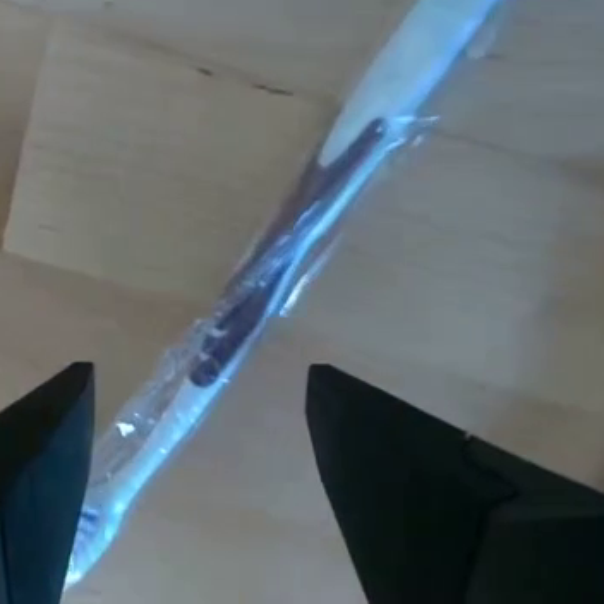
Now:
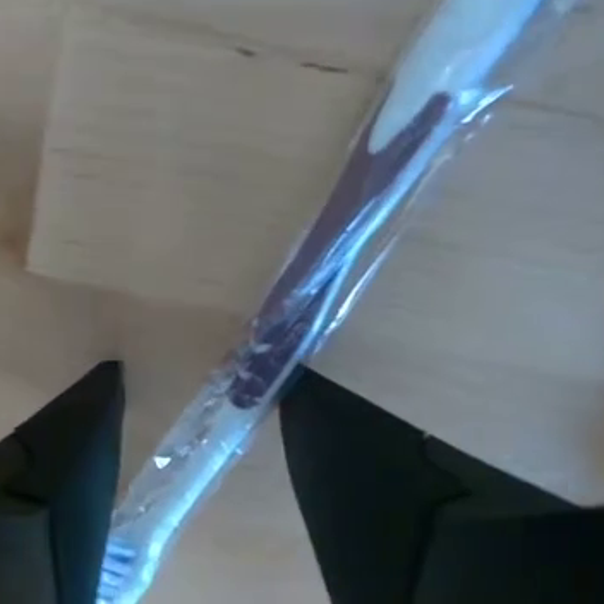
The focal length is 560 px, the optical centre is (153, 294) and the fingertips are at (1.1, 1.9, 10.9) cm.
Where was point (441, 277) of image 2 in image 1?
[374, 279]
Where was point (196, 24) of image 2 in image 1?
[165, 46]
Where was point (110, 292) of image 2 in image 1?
[78, 275]
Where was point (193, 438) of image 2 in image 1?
[154, 411]
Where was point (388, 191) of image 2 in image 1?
[332, 199]
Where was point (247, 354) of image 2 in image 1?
[204, 337]
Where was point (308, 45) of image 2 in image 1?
[259, 69]
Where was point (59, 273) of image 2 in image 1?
[32, 254]
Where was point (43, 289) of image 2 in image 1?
[18, 268]
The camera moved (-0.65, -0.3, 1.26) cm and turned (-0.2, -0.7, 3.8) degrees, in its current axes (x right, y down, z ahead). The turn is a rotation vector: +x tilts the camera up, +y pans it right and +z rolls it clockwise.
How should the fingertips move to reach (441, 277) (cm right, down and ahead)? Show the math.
In image 1: (374, 279)
Lens distortion: small
With the camera's turn undone = (374, 279) rotated by (0.2, 0.7, -3.8) degrees = (380, 262)
Disparity in x = 380 − 441 = -61 px
Pixels from centre = 380 − 153 = 227 px
Depth = (focal length × move right − pixels from centre × move ahead) ÷ disparity = (560 × (-0.65) − 227 × 1.26) ÷ (-61) = (-364 − 286.02) ÷ (-61) = -650.02 ÷ (-61) = 10.7 cm
Right of the camera = (x − centre x) × depth ÷ focal length = (441 − 153) × 10.7 ÷ 560 = 5.5 cm
Down from the camera = (y − centre y) × depth ÷ focal length = (277 − 294) × 10.7 ÷ 560 = -0.3 cm
Offset = (right, down, depth) − fingertips = (5.5, -0.3, 10.7) − (1.1, 1.9, 10.9) = (4.4, -2.2, -0.2) cm
Between the fingers? no
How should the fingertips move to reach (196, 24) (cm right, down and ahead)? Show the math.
In image 1: (165, 46)
Lens distortion: small
With the camera's turn undone = (165, 46) rotated by (0.2, 0.7, -3.8) degrees = (155, 43)
Disparity in x = 155 − 196 = -41 px
Pixels from centre = 155 − 153 = 2 px
Depth = (focal length × move right − pixels from centre × move ahead) ÷ disparity = (560 × (-0.65) − 2 × 1.26) ÷ (-41) = (-364 − 2.52) ÷ (-41) = -366.52 ÷ (-41) = 8.9 cm
Right of the camera = (x − centre x) × depth ÷ focal length = (196 − 153) × 8.9 ÷ 560 = 0.7 cm
Down from the camera = (y − centre y) × depth ÷ focal length = (24 − 294) × 8.9 ÷ 560 = -4.3 cm
Offset = (right, down, depth) − fingertips = (0.7, -4.3, 8.9) − (1.1, 1.9, 10.9) = (-0.4, -6.2, -2.0) cm
Between the fingers? no
